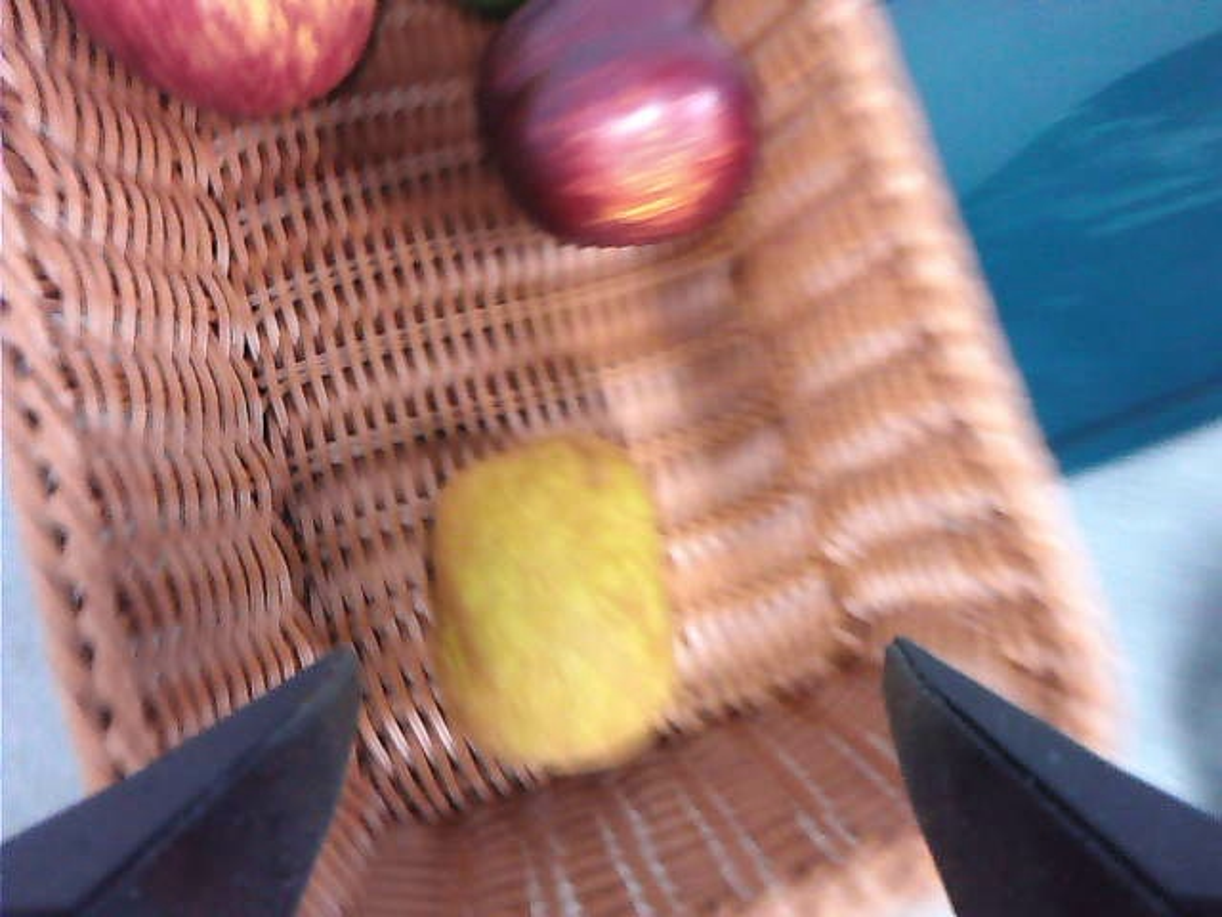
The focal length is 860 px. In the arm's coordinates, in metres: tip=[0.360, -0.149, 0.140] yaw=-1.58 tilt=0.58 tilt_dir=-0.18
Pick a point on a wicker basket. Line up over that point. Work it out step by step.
Wicker basket: pixel (273, 323)
Spot straight below the gripper: (601, 663)
Offset right in the picture: about -0.081 m
Offset up in the picture: about 0.085 m
Picture right, in the arm's axes = (cos(yaw), sin(yaw)) = (cos(-1.58), sin(-1.58)) = (-0.009, -1.000)
Picture up, in the arm's axes = (-sin(yaw), cos(yaw)) = (1.000, -0.009)
Move = offset right * picture right + offset up * picture up = -0.081 * (-0.009, -1.000) + 0.085 * (1.000, -0.009) = (0.086, 0.080) m
Target = tip + move = (0.360, -0.149) + (0.086, 0.080) = (0.446, -0.069) m
Length of the move = sqrt(0.086^2 + 0.080^2) = 0.117 m
Lined up already (within 0.02 m)? 0.117 >= 0.02, so no
